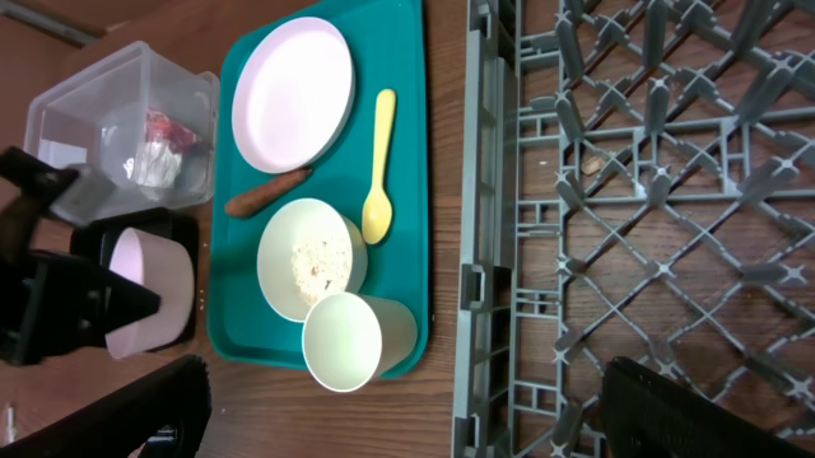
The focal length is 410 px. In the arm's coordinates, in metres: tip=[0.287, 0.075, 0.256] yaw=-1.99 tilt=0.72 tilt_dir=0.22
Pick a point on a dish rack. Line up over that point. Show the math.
Dish rack: pixel (638, 229)
Going straight down, the gripper lands at: (556, 311)
Gap right in the picture ≈ 0.057 m
Gap up in the picture ≈ 0.061 m
Picture right, in the arm's axes = (cos(yaw), sin(yaw)) = (cos(-1.99), sin(-1.99)) = (-0.407, -0.913)
Picture up, in the arm's axes = (-sin(yaw), cos(yaw)) = (0.913, -0.407)
Move = gap right × picture right + gap up × picture up = 0.057 × (-0.407, -0.913) + 0.061 × (0.913, -0.407) = (0.032, -0.077) m
Target = tip + move = (0.287, 0.075) + (0.032, -0.077) = (0.319, -0.002) m
Distance to move = √(0.032² + (-0.077)²) = 0.083 m
Already lined up (within 0.02 m)? 0.083 ≥ 0.02, so no
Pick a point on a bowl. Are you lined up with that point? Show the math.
Bowl: pixel (312, 242)
Going straight down, the gripper lands at: (556, 311)
Gap right in the picture ≈ -0.241 m
Gap up in the picture ≈ 0.064 m
Picture right, in the arm's axes = (cos(yaw), sin(yaw)) = (cos(-1.99), sin(-1.99)) = (-0.407, -0.913)
Picture up, in the arm's axes = (-sin(yaw), cos(yaw)) = (0.913, -0.407)
Move = gap right × picture right + gap up × picture up = -0.241 × (-0.407, -0.913) + 0.064 × (0.913, -0.407) = (0.157, 0.194) m
Target = tip + move = (0.287, 0.075) + (0.157, 0.194) = (0.444, 0.269) m
Distance to move = √(0.157² + 0.194²) = 0.250 m
Lined up (within 0.02 m)? 0.250 ≥ 0.02, so no
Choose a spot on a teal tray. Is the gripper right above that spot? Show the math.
Teal tray: pixel (252, 337)
Going straight down, the gripper lands at: (556, 311)
Gap right in the picture ≈ -0.344 m
Gap up in the picture ≈ -0.044 m
Picture right, in the arm's axes = (cos(yaw), sin(yaw)) = (cos(-1.99), sin(-1.99)) = (-0.407, -0.913)
Picture up, in the arm's axes = (-sin(yaw), cos(yaw)) = (0.913, -0.407)
Move = gap right × picture right + gap up × picture up = -0.344 × (-0.407, -0.913) + (-0.044) × (0.913, -0.407) = (0.100, 0.332) m
Target = tip + move = (0.287, 0.075) + (0.100, 0.332) = (0.387, 0.407) m
Distance to move = √(0.100² + 0.332²) = 0.347 m
Lined up (within 0.02 m)? 0.347 ≥ 0.02, so no
